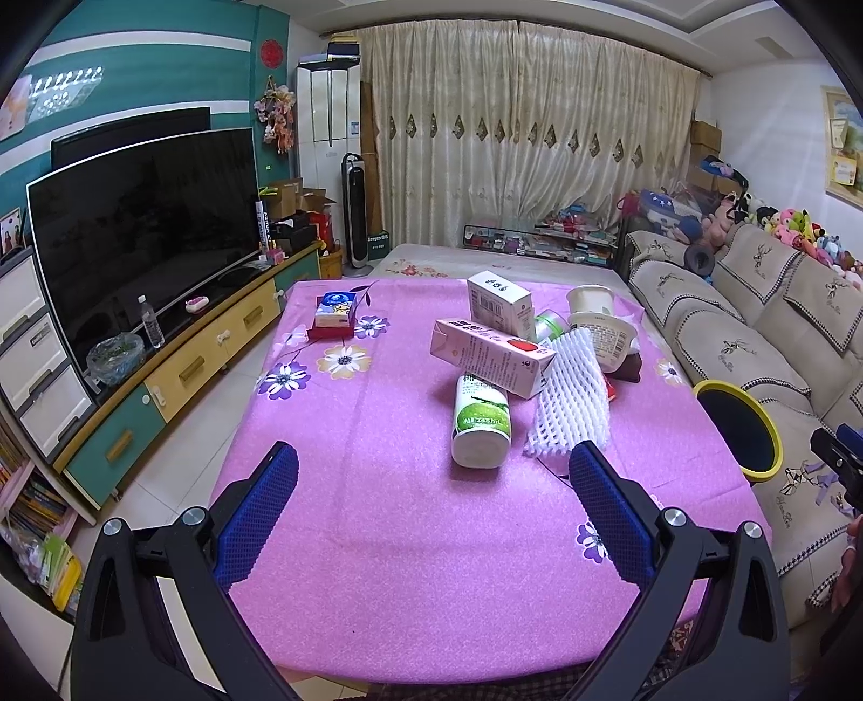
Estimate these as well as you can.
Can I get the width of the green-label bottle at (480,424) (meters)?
~0.049 meters
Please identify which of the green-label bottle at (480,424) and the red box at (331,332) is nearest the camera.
the green-label bottle
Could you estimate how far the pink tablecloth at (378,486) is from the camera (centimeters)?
~27.6 centimeters
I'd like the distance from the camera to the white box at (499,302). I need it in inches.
~13.1 inches
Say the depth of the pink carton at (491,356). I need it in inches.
~11.9 inches
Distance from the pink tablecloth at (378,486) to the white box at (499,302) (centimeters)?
~21.4 centimeters
